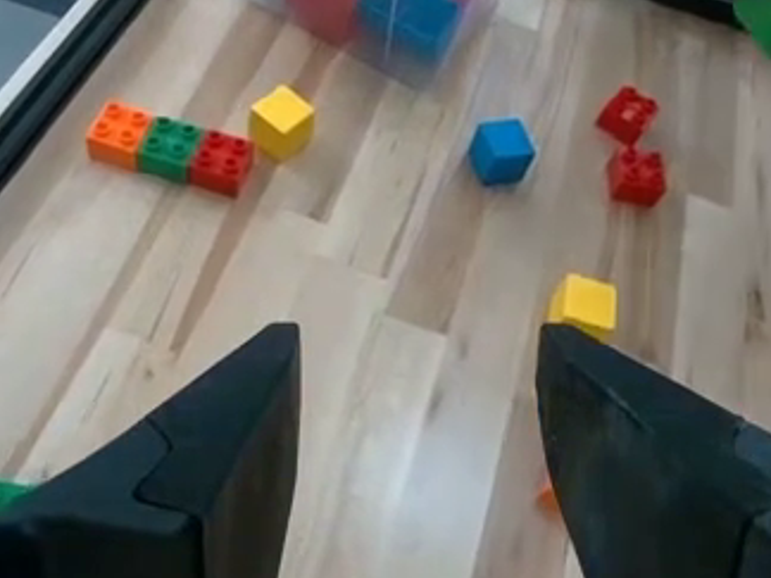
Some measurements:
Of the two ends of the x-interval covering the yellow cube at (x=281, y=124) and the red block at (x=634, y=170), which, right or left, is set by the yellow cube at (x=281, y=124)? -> Left.
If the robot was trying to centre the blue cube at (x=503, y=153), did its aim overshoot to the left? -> Yes.
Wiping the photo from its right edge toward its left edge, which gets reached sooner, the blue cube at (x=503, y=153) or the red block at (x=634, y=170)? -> The red block.
